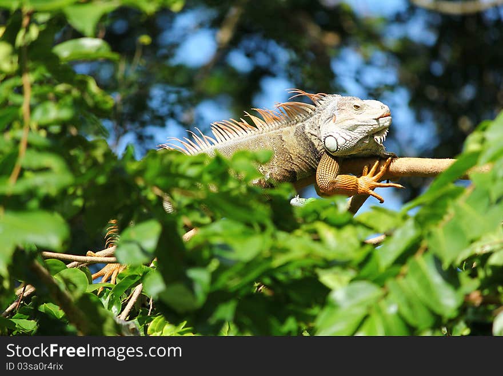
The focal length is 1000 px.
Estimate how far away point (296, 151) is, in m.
1.483
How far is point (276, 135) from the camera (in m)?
1.515
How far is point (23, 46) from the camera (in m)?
0.865
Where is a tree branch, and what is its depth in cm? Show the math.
Location: (398, 169)
Opposite edges: (294, 184), (491, 165)
Span in pixels = √((491 - 294)² + (184 - 165)²) = 198 px
True span ≈ 26.0 cm
Depth = focal length × true span / span in pixels = 1000 × 26.0 / 198 = 131.3 cm
